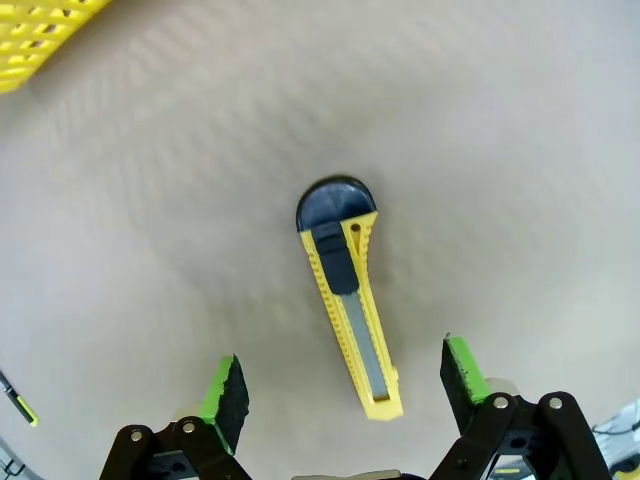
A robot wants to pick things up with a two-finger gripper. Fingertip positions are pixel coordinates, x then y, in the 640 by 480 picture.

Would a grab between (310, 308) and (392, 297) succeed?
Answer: Yes

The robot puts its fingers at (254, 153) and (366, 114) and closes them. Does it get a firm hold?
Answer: No

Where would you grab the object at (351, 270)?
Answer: [[312, 324], [400, 311]]

